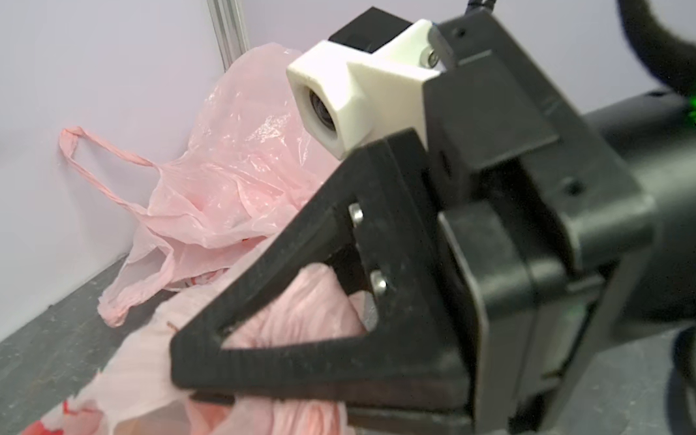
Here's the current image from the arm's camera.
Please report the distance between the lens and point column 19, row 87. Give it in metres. around 0.524m
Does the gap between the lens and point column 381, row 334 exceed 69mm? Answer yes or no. yes
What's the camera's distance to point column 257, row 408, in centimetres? around 9.5cm
